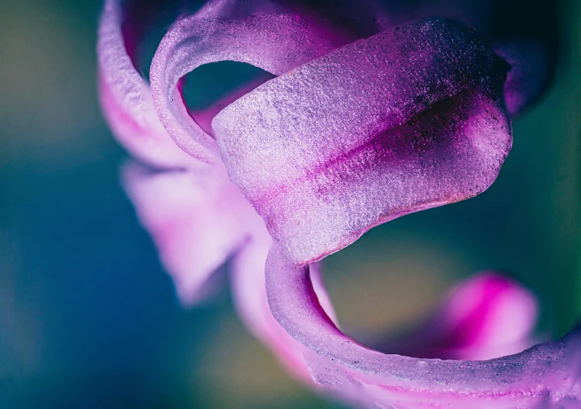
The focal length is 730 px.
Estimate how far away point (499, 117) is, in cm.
2.7
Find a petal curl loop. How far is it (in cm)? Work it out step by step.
Pixel: (367, 135)
Edge pixels: (239, 186), (502, 81)
Span in the image = sqrt((502 - 239)^2 + (186 - 81)^2) = 283 px
Physical span: about 1.0 cm
Depth = focal length * physical span / span in the image = 730 * 1.0 / 283 = 2.6 cm
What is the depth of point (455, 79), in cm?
2.6
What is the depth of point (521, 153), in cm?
3.3
